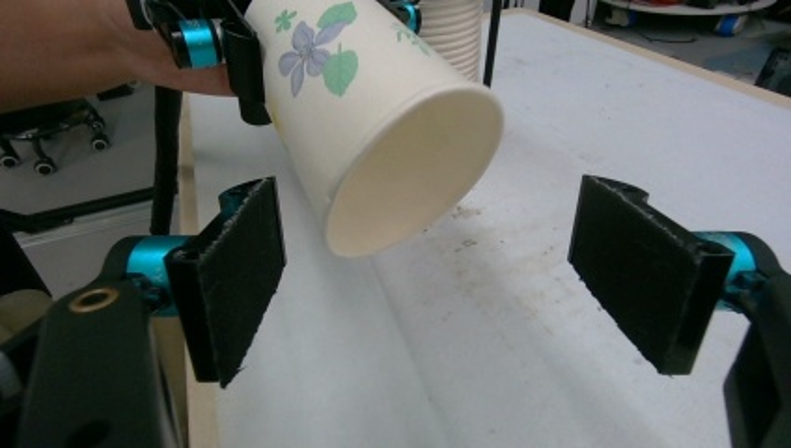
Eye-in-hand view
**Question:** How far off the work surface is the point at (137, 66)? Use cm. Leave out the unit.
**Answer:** 10.7

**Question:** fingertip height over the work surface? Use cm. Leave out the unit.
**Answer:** 10.7

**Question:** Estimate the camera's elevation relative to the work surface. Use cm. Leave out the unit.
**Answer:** 18.6

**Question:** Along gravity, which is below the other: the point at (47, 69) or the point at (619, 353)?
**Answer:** point at (619, 353)

